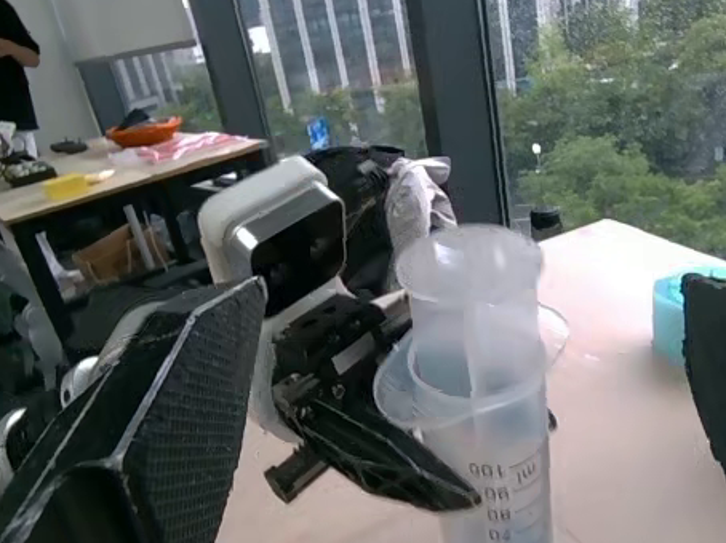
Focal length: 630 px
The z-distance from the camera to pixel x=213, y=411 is 0.08 meters.
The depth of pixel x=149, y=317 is 0.08 meters.
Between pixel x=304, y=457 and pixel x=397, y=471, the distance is 0.05 meters.
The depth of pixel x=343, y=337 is 0.23 meters.
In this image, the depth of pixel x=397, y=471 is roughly 0.19 meters.
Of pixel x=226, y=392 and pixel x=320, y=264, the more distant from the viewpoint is pixel x=320, y=264.
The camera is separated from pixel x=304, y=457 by 0.23 meters.
